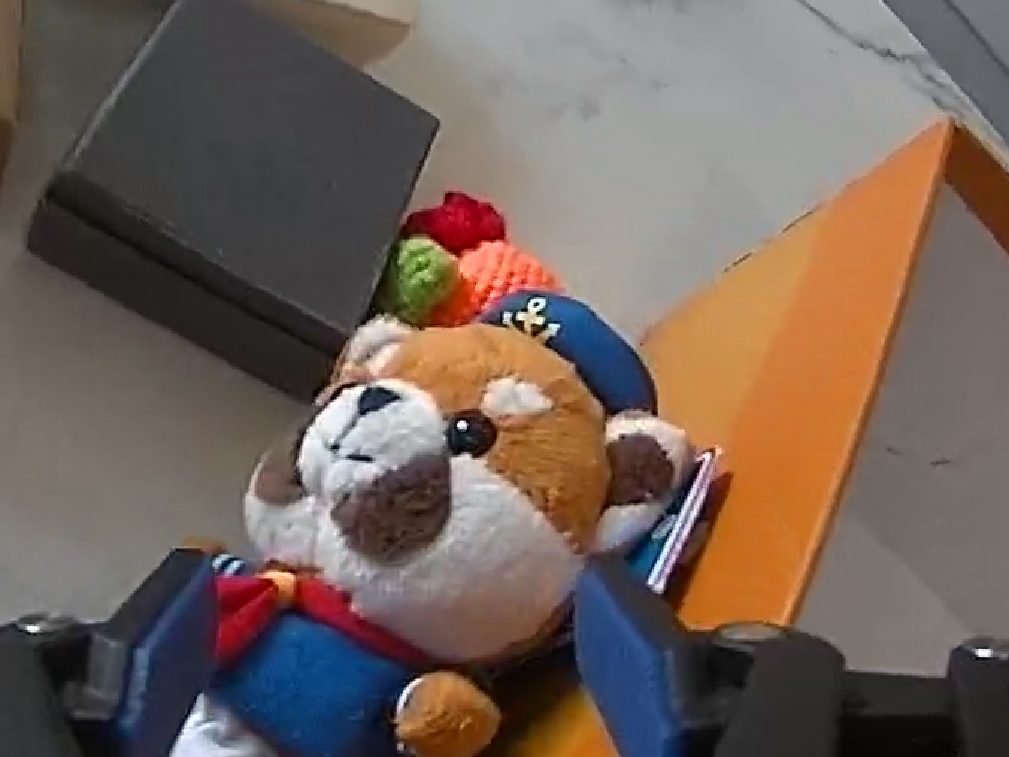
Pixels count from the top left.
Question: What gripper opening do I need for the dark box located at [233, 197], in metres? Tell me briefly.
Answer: The breadth of the dark box located at [233, 197] is about 0.068 metres.

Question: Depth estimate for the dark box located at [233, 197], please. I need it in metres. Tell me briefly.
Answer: The camera sees the dark box located at [233, 197] at a depth of 0.229 metres.

